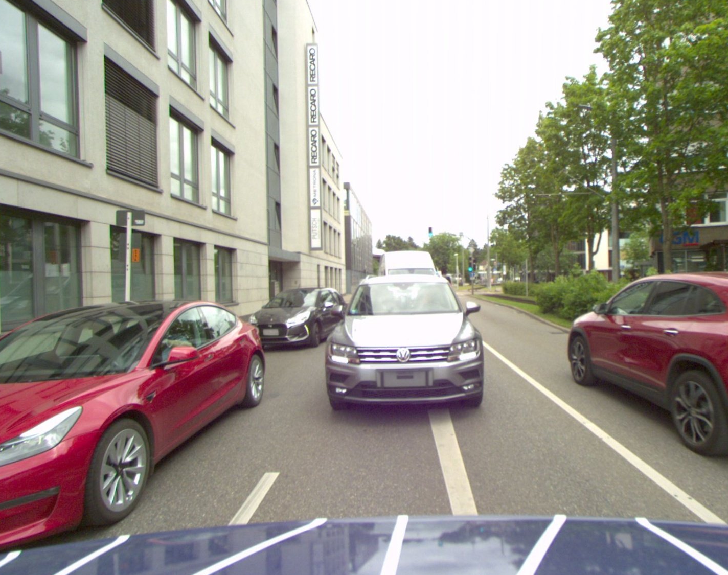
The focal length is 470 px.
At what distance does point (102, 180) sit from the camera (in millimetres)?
10029

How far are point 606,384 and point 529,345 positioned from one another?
20.1 feet

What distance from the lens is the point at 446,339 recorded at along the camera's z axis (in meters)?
5.27

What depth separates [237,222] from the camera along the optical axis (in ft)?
57.6

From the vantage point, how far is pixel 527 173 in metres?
35.9

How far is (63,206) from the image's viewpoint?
29.2 ft

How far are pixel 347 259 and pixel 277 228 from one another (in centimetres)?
2793

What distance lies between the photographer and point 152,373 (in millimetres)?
4090

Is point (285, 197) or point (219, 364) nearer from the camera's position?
point (219, 364)

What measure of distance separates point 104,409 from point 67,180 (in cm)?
725

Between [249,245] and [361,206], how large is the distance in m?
49.8

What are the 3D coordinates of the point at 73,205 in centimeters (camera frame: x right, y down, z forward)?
(-534, -154, 916)

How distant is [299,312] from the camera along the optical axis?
11.7 m

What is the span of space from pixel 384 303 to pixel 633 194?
69.2ft

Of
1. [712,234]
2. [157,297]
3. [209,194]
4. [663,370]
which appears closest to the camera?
[663,370]

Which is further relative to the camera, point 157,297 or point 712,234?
point 712,234

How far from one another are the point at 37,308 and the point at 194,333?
528 cm

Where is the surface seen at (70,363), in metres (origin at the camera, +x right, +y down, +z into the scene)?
(-2.93, 0.76, 4.99)

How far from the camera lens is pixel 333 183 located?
4142 centimetres

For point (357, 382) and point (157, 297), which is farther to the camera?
point (157, 297)

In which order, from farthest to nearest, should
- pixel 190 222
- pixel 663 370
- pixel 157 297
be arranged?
pixel 190 222 > pixel 157 297 > pixel 663 370

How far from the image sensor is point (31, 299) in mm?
8453

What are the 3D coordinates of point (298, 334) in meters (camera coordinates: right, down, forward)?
(-1.47, 1.09, 11.02)
